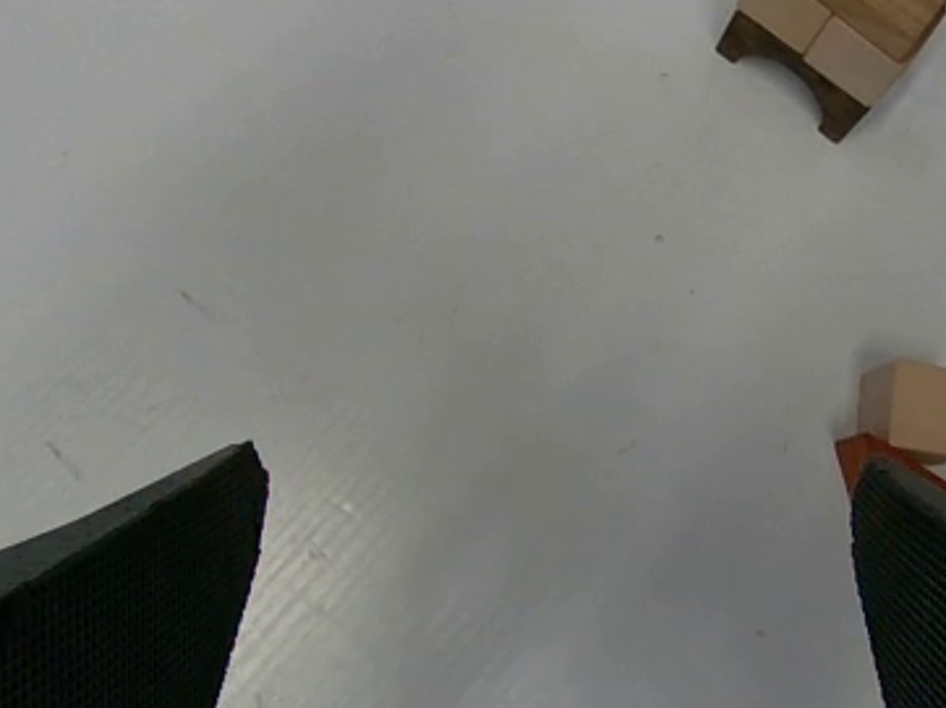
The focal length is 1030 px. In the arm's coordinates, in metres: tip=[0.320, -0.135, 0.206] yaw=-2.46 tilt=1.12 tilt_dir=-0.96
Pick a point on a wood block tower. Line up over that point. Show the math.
Wood block tower: at (842, 3)
Spot straight below the gripper: (501, 542)
Error right in the image ≈ 0.101 m
Error up in the image ≈ 0.168 m
Image right, in the arm's axes = (cos(yaw), sin(yaw)) = (cos(-2.46), sin(-2.46)) = (-0.777, -0.630)
Image up, in the arm's axes = (-sin(yaw), cos(yaw)) = (0.630, -0.777)
Move = error right · image right + error up · image up = 0.101 · (-0.777, -0.630) + 0.168 · (0.630, -0.777) = (0.027, -0.194) m
Goal = tip + move = (0.320, -0.135) + (0.027, -0.194) = (0.347, -0.329) m
Distance to move = √(0.027² + (-0.194)²) = 0.196 m
Lined up to begin with (within 0.02 m)? 0.196 ≥ 0.02, so no
